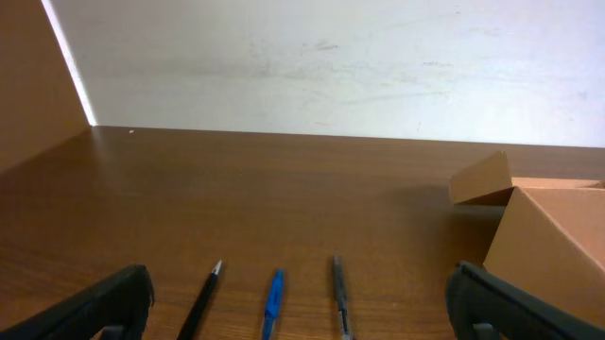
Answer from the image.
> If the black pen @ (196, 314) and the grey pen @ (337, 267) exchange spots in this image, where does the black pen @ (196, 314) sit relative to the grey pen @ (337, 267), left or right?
right
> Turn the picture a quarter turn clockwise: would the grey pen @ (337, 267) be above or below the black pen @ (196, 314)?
below
